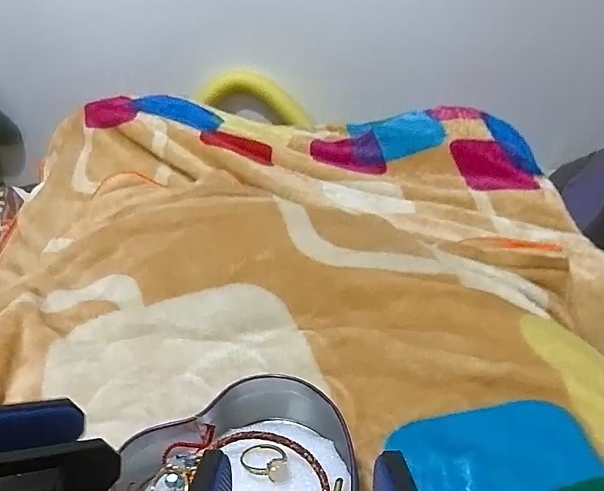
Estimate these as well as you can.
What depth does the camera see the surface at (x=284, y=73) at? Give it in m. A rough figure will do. about 1.35 metres
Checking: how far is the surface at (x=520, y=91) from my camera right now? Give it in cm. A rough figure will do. about 125 centimetres
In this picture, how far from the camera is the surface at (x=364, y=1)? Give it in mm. about 1195 millimetres
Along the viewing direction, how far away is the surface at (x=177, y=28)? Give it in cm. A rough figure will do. about 130 centimetres
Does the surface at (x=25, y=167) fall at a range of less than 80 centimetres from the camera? nope
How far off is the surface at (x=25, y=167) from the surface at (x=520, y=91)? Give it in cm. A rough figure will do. about 177 centimetres
